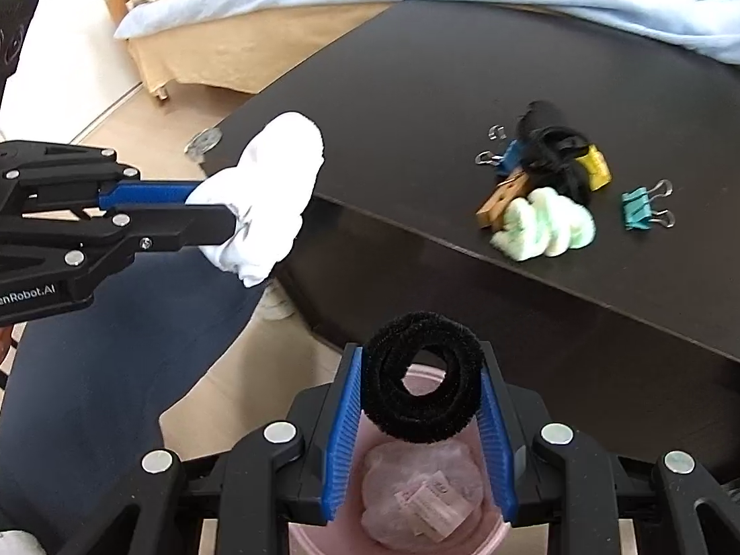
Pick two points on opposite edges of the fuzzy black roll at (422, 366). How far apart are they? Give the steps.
Actual size ≈ 3.8 cm
Edges: (415, 443), (427, 312)
Size in the image = sqrt((427 - 415)^2 + (443 - 312)^2) = 132 px
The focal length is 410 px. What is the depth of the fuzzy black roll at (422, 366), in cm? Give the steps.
Distance = focal length * actual size / size in the image = 410 * 3.8 / 132 = 11.8 cm
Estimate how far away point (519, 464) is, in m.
0.07
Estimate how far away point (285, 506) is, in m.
0.07
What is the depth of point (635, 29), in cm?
38.9
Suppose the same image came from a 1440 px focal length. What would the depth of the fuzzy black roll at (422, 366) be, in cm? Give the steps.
Distance = focal length * actual size / size in the image = 1440 * 3.8 / 132 = 41.5 cm
